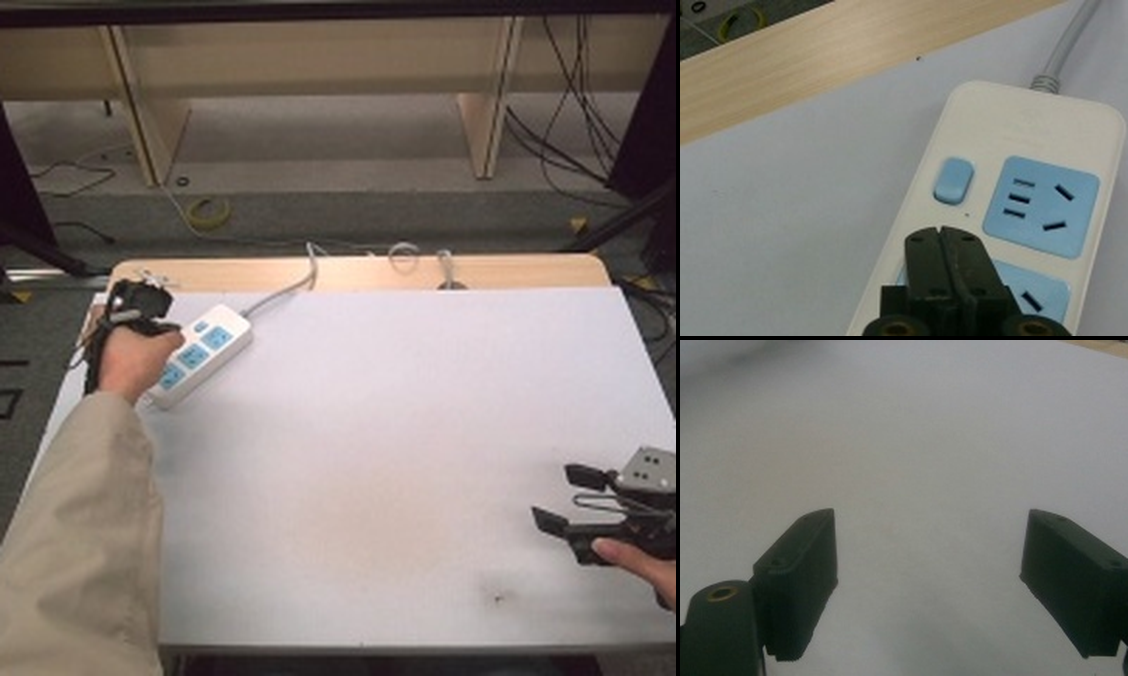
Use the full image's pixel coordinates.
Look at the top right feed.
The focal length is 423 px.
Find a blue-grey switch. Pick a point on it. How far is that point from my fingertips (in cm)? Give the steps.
Where the fingertips would meet: pixel (941, 261), depth: about 11.4 cm
Blue-grey switch: pixel (954, 181), depth: about 15.7 cm
Forward = object depth - fingertip depth = 15.7 - 11.4 = 4.3 cm
Right of the fingertips: about 0.9 cm
Down from the fingertips: about -2.7 cm
Distance = sqrt(forward^2 + right^2 + down^2) = sqrt(4.3^2 + 0.9^2 + (-2.7)^2) = 5.2 cm
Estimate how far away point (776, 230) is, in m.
0.20
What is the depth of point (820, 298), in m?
0.18
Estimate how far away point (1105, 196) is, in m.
0.15
